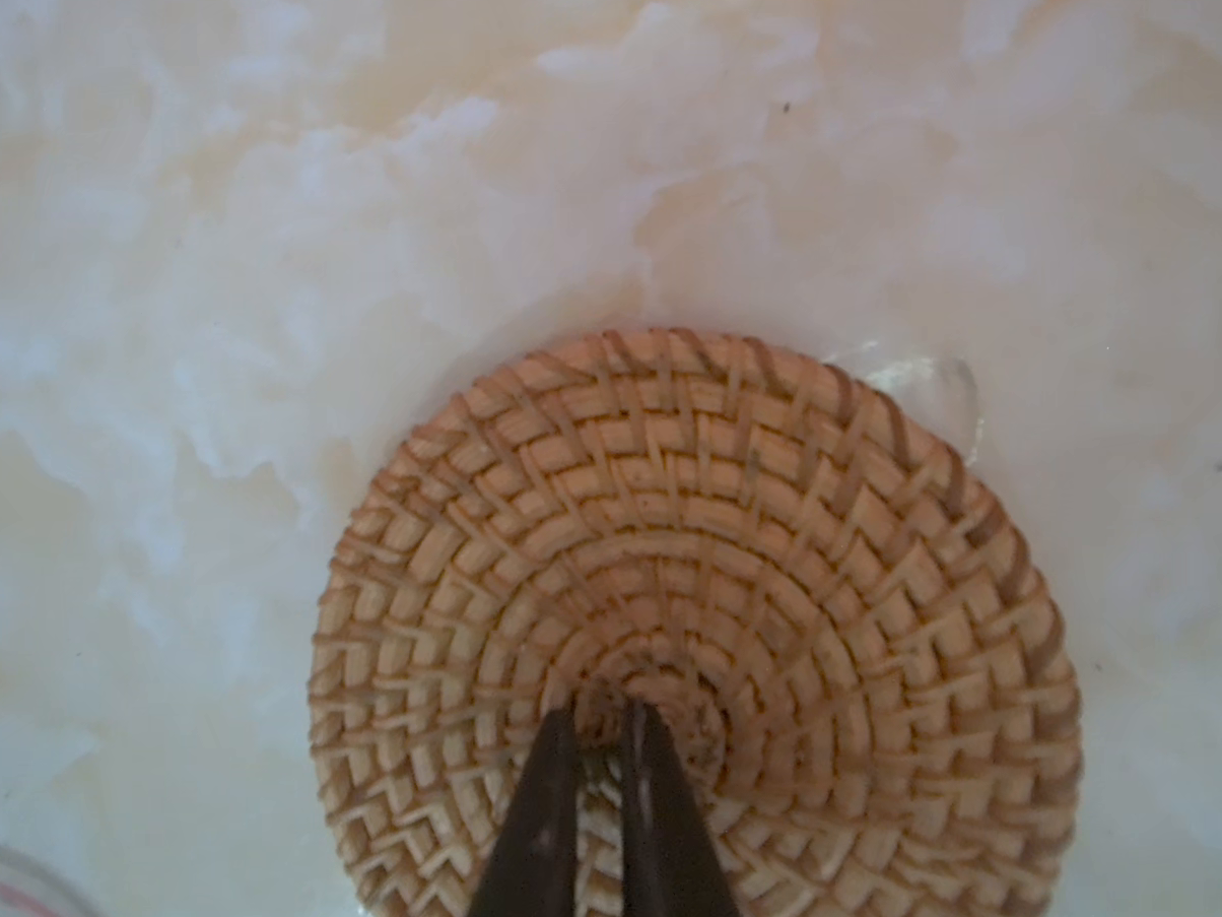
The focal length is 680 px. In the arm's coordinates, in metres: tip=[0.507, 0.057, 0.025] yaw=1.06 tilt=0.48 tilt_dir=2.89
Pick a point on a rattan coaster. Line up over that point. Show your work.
Rattan coaster: at (773, 513)
Going straight down, the gripper lands at: (595, 746)
Gap right in the picture: about 0.023 m
Gap up in the picture: about 0.032 m
Picture right, in the arm's axes = (cos(yaw), sin(yaw)) = (cos(1.06), sin(1.06)) = (0.489, 0.872)
Picture up, in the arm's axes = (-sin(yaw), cos(yaw)) = (-0.872, 0.489)
Move = gap right * picture right + gap up * picture up = 0.023 * (0.489, 0.872) + 0.032 * (-0.872, 0.489) = (-0.017, 0.036) m
New position = tip + move = (0.507, 0.057) + (-0.017, 0.036) = (0.490, 0.093) m
Distance to move = sqrt((-0.017)^2 + 0.036^2) = 0.040 m
Already lined up (within 0.02 m)? 0.040 >= 0.02, so no
